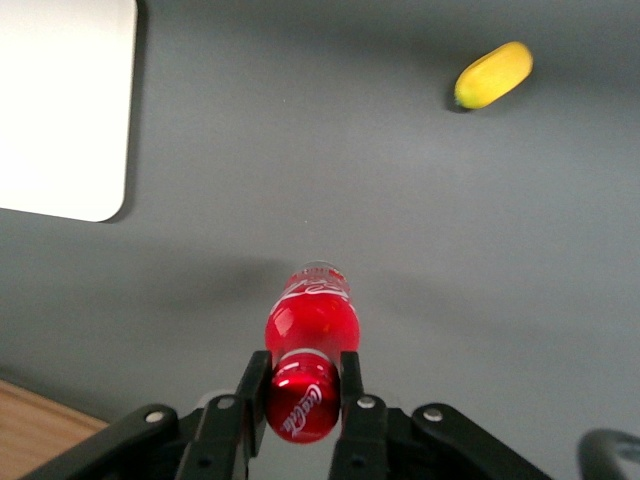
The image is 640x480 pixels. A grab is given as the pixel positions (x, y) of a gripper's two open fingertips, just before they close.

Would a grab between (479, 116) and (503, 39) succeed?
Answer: Yes

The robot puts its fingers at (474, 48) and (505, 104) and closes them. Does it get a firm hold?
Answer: Yes

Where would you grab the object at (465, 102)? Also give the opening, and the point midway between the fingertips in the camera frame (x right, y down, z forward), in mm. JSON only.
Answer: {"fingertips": [[473, 54], [502, 103]], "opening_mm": 63, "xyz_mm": [180, -178, 423]}

